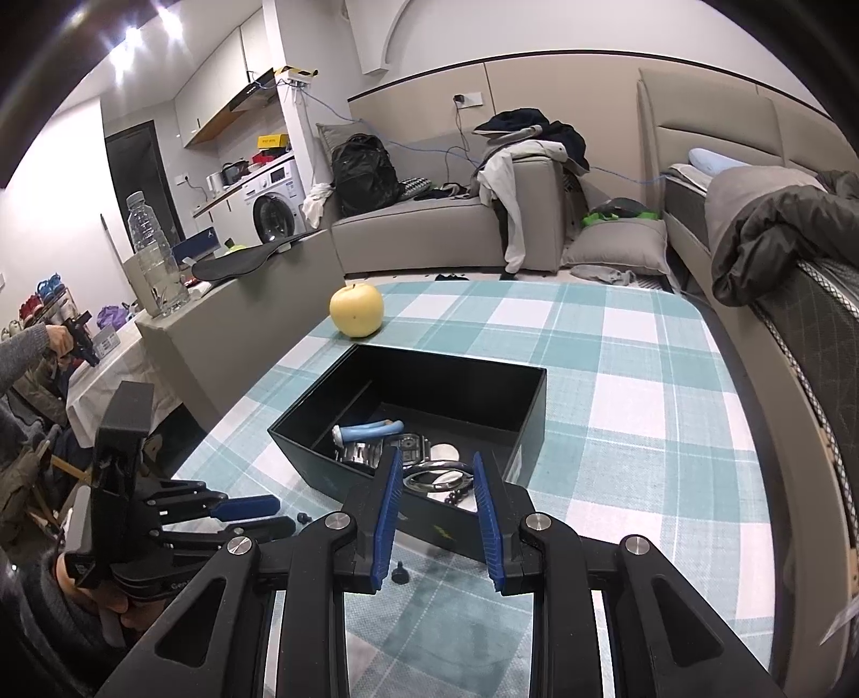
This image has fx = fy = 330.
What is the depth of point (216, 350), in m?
0.415
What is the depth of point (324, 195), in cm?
150.9
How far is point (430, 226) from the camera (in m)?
1.367
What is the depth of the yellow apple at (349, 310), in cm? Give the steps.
Actual size ≈ 7.4 cm
Opposite edges: (329, 310), (383, 310)
Apparent size = 383 − 329 = 54 px
Depth = focal length × actual size ÷ apparent size = 330 × 7.4 ÷ 54 = 45.2 cm
